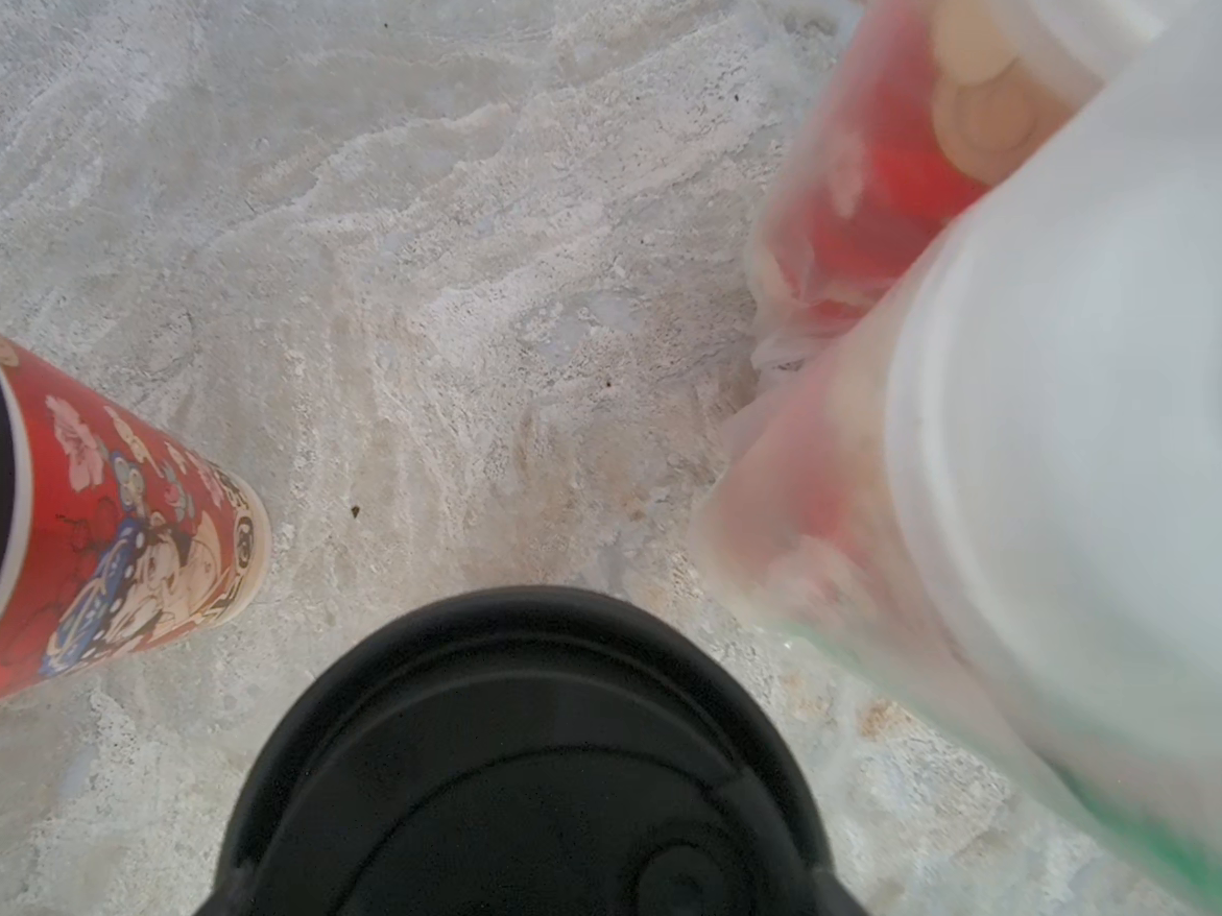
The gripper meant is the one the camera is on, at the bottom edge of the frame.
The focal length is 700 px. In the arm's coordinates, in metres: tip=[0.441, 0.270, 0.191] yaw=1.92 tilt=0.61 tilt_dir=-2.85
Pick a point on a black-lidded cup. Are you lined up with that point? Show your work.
Black-lidded cup: at (521, 859)
Going straight down, the gripper lands at: (550, 909)
Gap right in the picture ≈ -0.004 m
Gap up in the picture ≈ 0.010 m
Picture right, in the arm's axes = (cos(yaw), sin(yaw)) = (cos(1.92), sin(1.92)) = (-0.342, 0.940)
Picture up, in the arm's axes = (-sin(yaw), cos(yaw)) = (-0.940, -0.342)
Move = gap right * picture right + gap up * picture up = -0.004 * (-0.342, 0.940) + 0.010 * (-0.940, -0.342) = (-0.008, -0.007) m
New position = tip + move = (0.441, 0.270) + (-0.008, -0.007) = (0.433, 0.263) m
Length of the move = sqrt((-0.008)^2 + (-0.007)^2) = 0.011 m
Lined up (within 0.02 m)? 0.011 < 0.02, so yes
